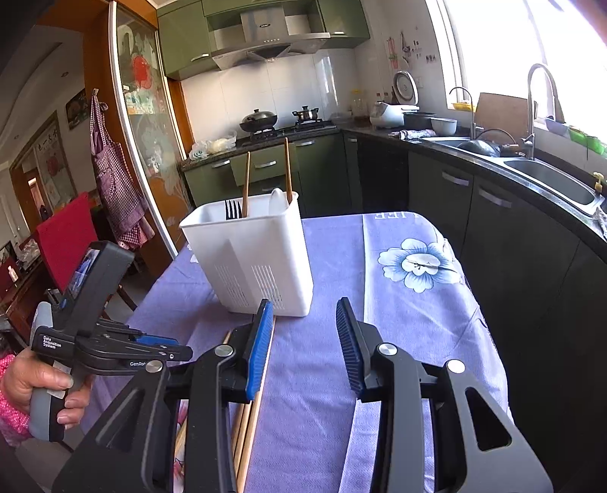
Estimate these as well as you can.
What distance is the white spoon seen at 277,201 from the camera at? 10.7 in
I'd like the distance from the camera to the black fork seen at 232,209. 11.6 in
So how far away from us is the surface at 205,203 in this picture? 68.8 in
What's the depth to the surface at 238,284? 11.6 in
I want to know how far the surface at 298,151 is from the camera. 64.8 in
